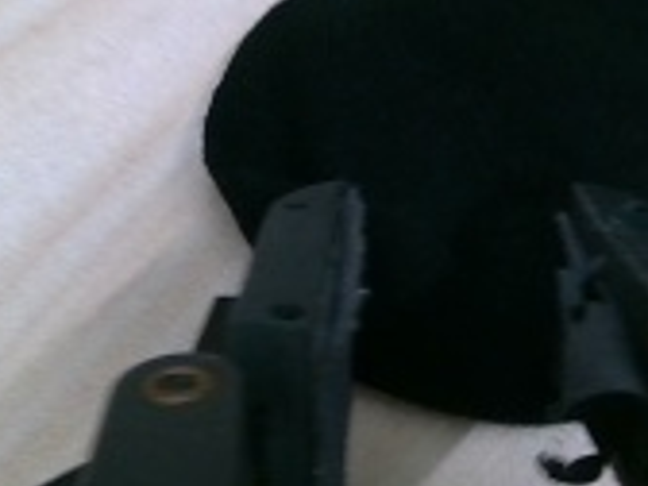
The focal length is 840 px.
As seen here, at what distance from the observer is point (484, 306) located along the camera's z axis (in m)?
0.103

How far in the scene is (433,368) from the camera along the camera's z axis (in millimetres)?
101

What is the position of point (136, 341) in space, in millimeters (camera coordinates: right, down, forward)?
(-26, 14, 119)

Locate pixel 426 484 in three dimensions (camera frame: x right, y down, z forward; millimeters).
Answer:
(15, 34, 119)

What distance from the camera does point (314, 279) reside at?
0.079 m

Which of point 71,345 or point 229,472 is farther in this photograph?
point 71,345

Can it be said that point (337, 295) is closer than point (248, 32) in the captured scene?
Yes

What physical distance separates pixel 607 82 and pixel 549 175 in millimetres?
19

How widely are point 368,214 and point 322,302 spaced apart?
1.19 inches

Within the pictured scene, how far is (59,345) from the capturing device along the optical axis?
0.117m

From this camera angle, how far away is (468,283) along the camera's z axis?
0.342 ft

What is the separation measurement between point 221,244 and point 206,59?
3.0 cm

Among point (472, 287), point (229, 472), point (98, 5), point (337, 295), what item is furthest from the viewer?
point (98, 5)

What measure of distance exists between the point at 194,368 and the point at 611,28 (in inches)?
3.37

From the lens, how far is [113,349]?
11.8 cm

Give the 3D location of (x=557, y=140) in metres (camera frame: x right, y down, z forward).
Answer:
(0.033, -0.014, 0.116)

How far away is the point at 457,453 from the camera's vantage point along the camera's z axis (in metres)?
0.119

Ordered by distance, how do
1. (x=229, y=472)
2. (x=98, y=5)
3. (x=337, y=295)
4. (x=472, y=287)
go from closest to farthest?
1. (x=229, y=472)
2. (x=337, y=295)
3. (x=472, y=287)
4. (x=98, y=5)

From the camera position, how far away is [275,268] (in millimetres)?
81

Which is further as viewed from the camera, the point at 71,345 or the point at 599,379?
the point at 71,345

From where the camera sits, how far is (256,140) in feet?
0.355

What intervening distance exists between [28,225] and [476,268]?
0.205 feet

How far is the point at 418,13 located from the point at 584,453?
0.217ft
